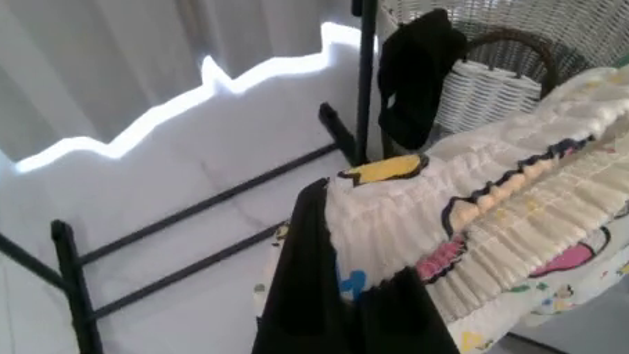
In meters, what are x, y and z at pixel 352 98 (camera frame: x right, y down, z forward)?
(0.101, -0.208, 1.231)

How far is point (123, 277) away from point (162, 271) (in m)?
0.088

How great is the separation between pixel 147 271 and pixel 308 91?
2.072 ft

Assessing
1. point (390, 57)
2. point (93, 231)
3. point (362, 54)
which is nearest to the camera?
point (390, 57)

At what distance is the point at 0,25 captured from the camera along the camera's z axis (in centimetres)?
83.5

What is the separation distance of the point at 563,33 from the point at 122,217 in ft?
3.322

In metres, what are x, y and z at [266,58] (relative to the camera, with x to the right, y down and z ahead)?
(-0.125, -0.304, 1.179)

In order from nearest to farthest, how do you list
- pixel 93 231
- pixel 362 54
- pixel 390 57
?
1. pixel 390 57
2. pixel 362 54
3. pixel 93 231

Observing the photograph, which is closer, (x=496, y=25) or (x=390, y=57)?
(x=390, y=57)

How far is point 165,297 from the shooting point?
0.949 metres

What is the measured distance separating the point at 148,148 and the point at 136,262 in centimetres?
31.4

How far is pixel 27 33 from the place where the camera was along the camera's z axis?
857 millimetres

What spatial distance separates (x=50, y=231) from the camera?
3.305ft

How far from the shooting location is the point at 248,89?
1.231 metres

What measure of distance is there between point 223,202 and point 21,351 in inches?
21.02

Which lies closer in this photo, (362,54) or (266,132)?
(362,54)

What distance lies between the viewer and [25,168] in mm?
1115

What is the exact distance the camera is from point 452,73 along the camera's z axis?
2.177 feet

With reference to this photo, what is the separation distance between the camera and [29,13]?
0.843 metres

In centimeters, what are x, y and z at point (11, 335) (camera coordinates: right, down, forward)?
(-64.7, 33.9, 90.6)

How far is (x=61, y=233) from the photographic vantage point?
1011 millimetres

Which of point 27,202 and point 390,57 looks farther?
point 27,202

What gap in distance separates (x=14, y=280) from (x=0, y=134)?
336mm
